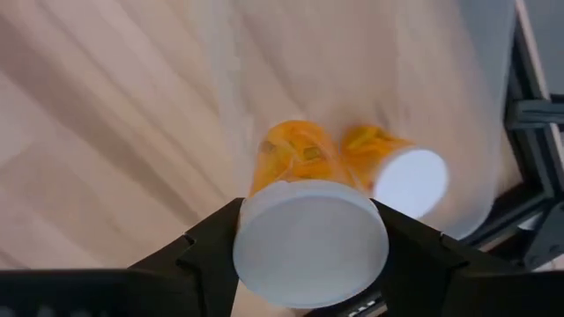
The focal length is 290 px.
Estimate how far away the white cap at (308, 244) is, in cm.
7.9
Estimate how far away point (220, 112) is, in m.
0.206
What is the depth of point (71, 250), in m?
0.232
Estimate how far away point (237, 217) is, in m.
0.087
